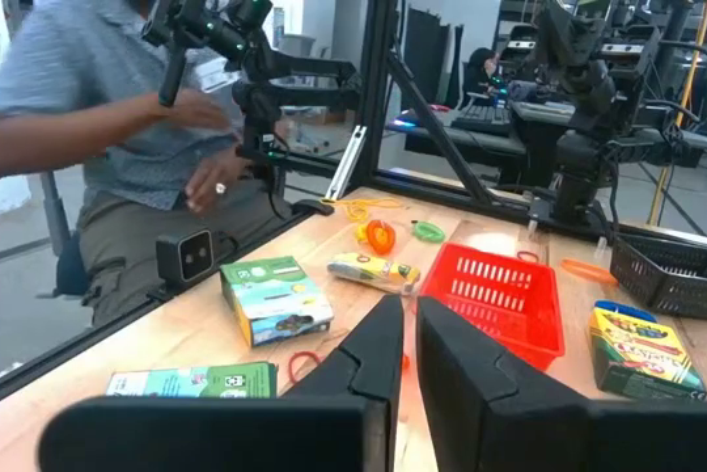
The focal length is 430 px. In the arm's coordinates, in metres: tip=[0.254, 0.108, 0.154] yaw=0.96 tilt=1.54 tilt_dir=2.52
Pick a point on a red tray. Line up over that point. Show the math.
Red tray: pixel (496, 287)
Spot straight below the gripper: below the picture
Error right in the picture ≈ 0.138 m
Error up in the picture ≈ 0.298 m
Picture right, in the arm's axes = (cos(yaw), sin(yaw)) = (cos(0.96), sin(0.96)) = (0.574, 0.819)
Picture up, in the arm's axes = (-sin(yaw), cos(yaw)) = (-0.819, 0.574)
Move = error right × picture right + error up × picture up = 0.138 × (0.574, 0.819) + 0.298 × (-0.819, 0.574) = (-0.165, 0.284) m
New position = tip + move = (0.254, 0.108) + (-0.165, 0.284) = (0.089, 0.392) m
Distance to move = √((-0.165)² + 0.284²) = 0.328 m
Lined up already (within 0.02 m)? 0.328 ≥ 0.02, so no
